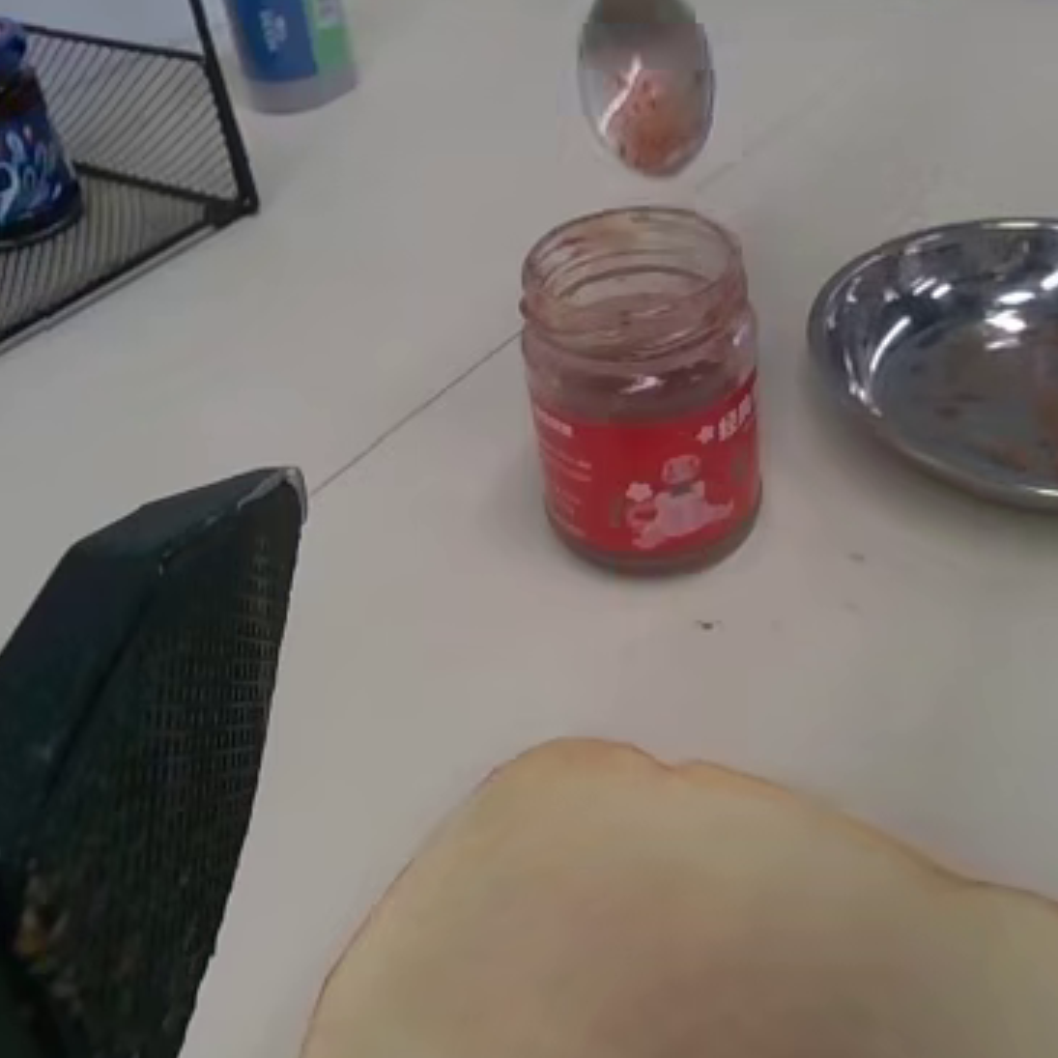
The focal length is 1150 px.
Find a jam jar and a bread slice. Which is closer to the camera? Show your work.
Jam jar: pixel (639, 314), depth ≈ 25.4 cm
Bread slice: pixel (618, 923), depth ≈ 21.0 cm
Depths: 21.0 < 25.4
Answer: bread slice
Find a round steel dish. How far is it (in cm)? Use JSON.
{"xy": [1018, 352], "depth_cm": 34.7}
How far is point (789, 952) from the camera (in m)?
0.20
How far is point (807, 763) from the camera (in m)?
0.24
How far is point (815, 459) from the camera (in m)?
0.32
